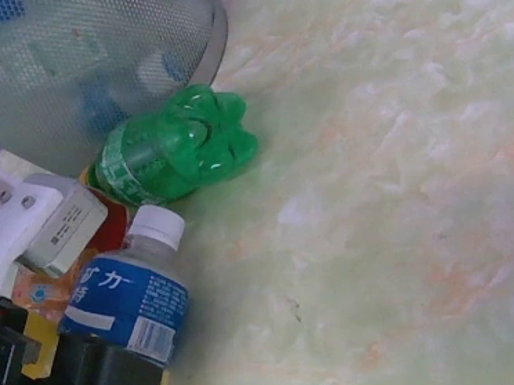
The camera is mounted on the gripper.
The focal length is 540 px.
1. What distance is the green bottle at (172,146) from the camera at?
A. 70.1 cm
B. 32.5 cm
B
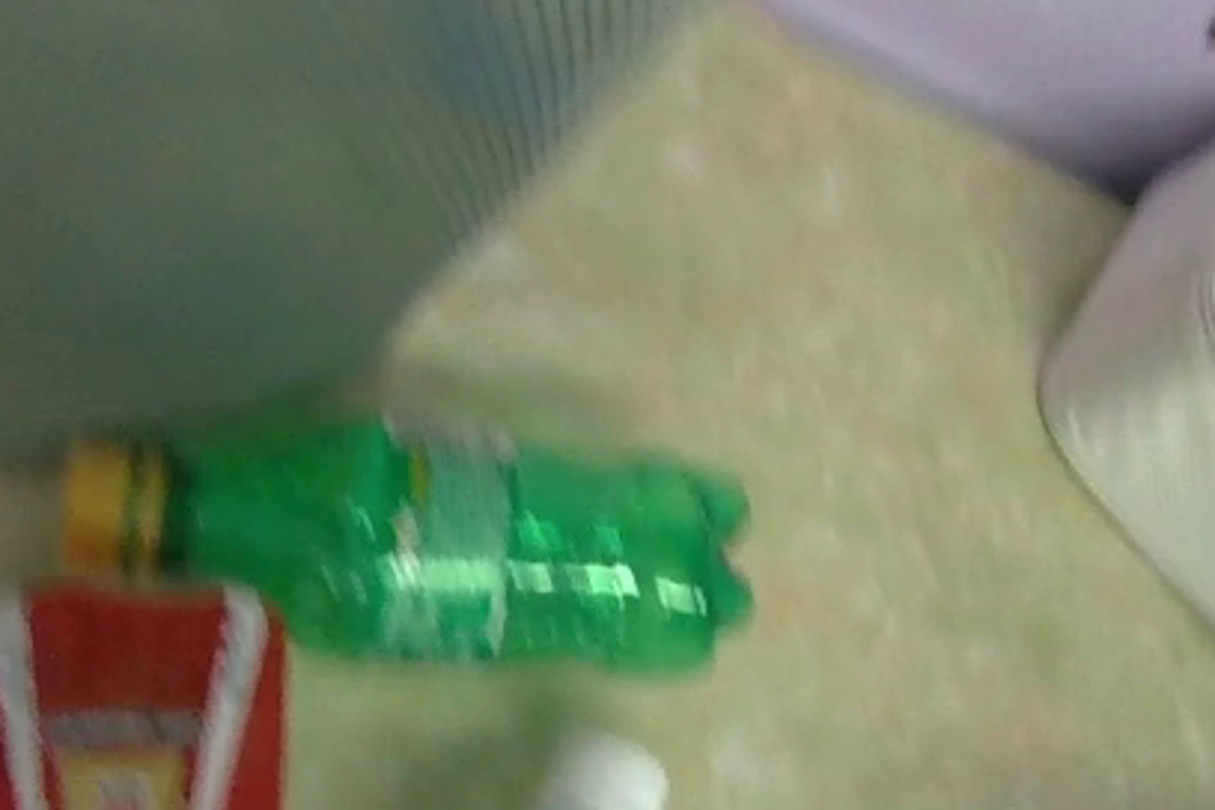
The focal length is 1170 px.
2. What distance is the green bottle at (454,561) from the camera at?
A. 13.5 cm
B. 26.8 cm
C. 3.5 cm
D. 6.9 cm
B
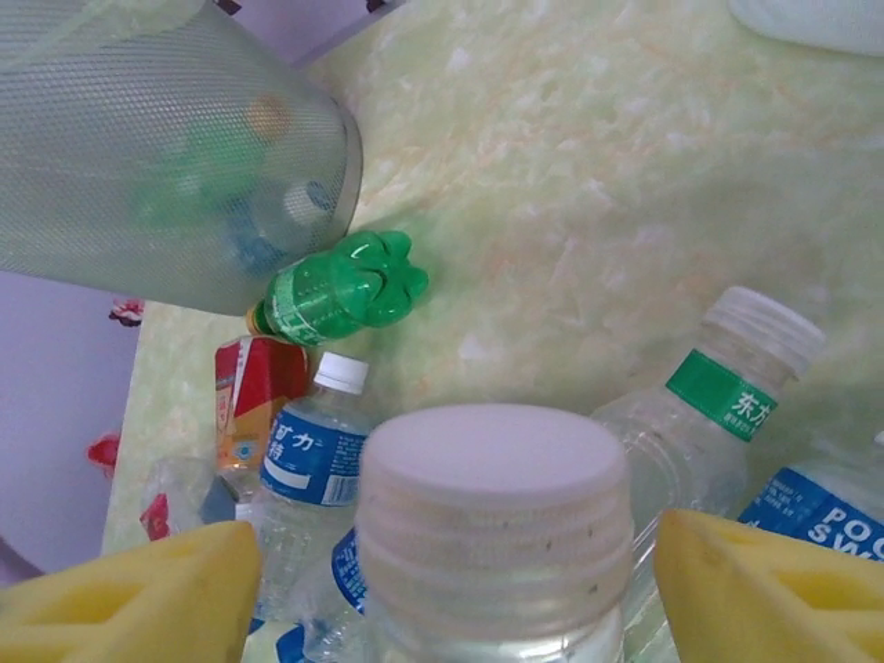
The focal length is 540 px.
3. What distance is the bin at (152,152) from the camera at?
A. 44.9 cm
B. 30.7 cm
B
